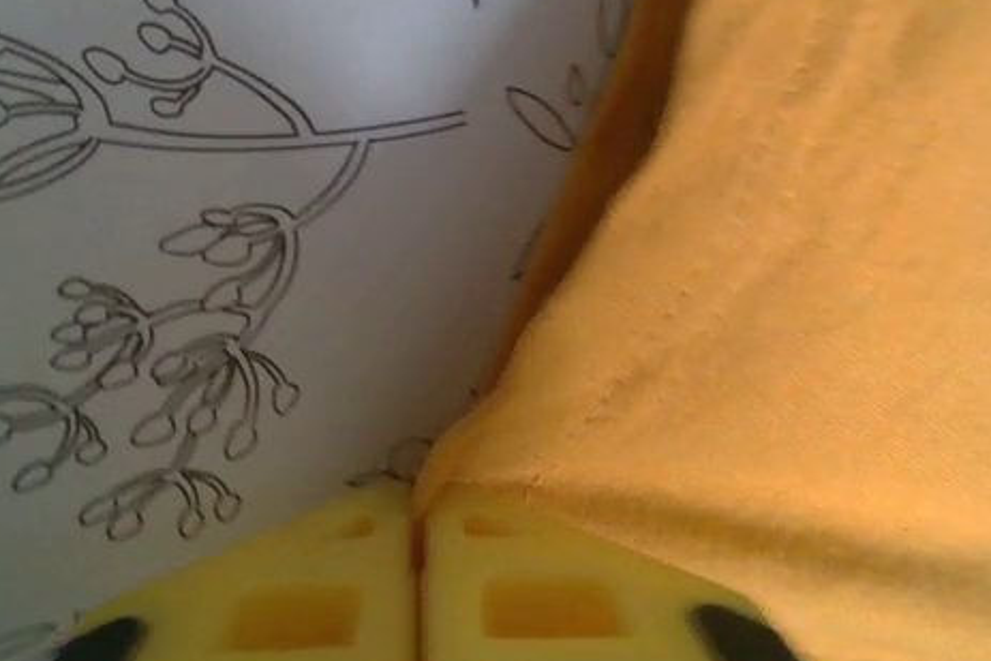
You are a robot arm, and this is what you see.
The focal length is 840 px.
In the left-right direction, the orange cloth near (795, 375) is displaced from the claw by 48 mm to the right.
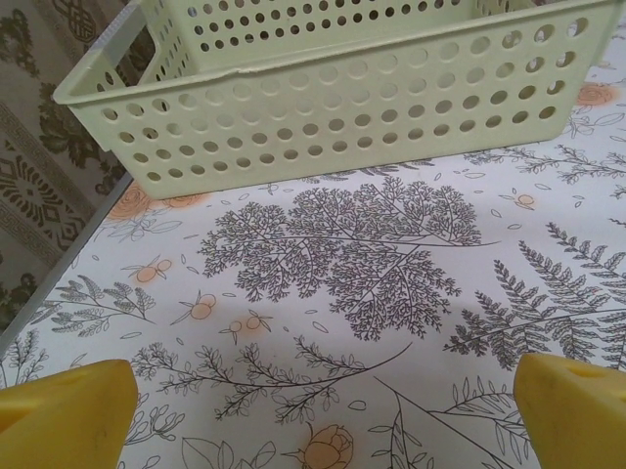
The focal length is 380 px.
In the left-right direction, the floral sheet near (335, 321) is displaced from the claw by 7 mm to the right.
